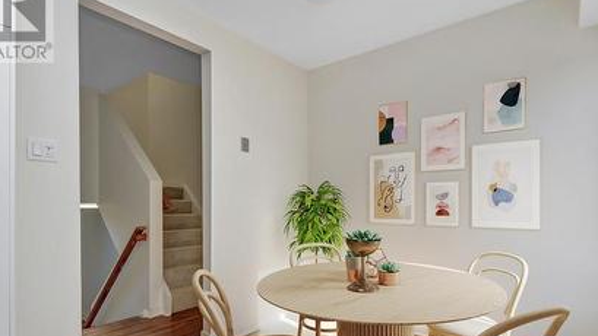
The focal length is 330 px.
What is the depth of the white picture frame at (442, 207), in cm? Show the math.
Edge pixels: (444, 181), (444, 226)
Physical size ≈ 38.1 cm
Size in the image = 226 - 181 = 45 px
Distance = focal length * physical size / size in the image = 330 * 38.1 / 45 = 279.4 cm
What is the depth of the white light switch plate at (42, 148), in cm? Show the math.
Edge pixels: (26, 150), (58, 150)
Physical size ≈ 17.6 cm
Size in the image = 58 - 26 = 32 px
Distance = focal length * physical size / size in the image = 330 * 17.6 / 32 = 181.5 cm
